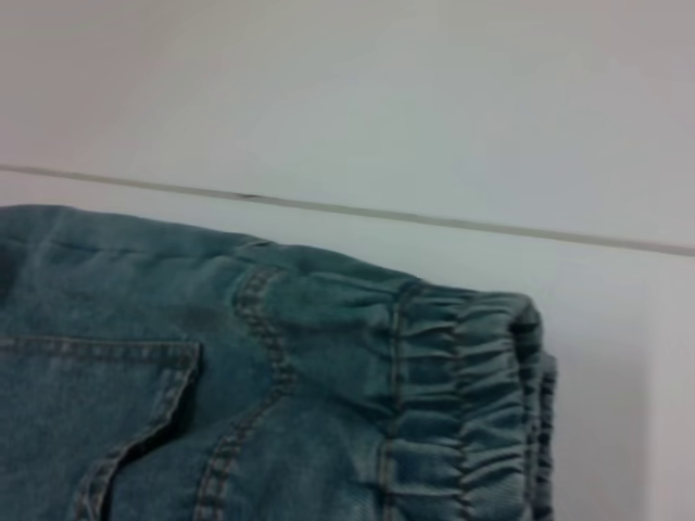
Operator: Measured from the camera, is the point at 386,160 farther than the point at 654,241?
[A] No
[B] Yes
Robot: [B]
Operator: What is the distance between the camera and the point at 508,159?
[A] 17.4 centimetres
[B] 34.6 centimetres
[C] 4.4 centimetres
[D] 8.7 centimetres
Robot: [B]
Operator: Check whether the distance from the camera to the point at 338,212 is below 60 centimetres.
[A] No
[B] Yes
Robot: [B]
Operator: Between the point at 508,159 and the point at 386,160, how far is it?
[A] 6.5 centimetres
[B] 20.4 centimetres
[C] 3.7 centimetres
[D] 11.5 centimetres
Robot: [A]
